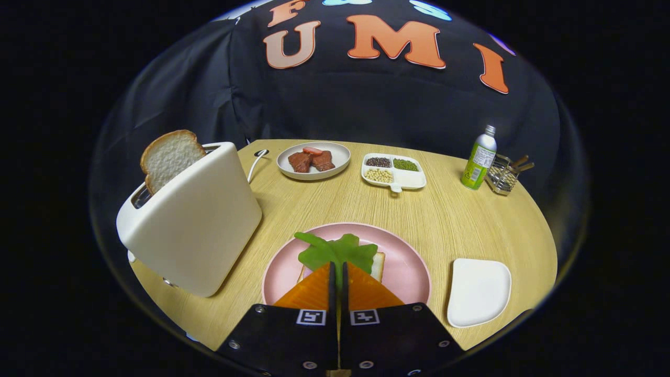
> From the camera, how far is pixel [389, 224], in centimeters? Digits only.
28.4
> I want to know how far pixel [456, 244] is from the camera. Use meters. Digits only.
0.235
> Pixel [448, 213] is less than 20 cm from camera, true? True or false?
false
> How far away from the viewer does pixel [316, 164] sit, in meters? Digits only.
0.428
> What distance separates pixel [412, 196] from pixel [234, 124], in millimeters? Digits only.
909
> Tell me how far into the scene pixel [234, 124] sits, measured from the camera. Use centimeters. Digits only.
70.6
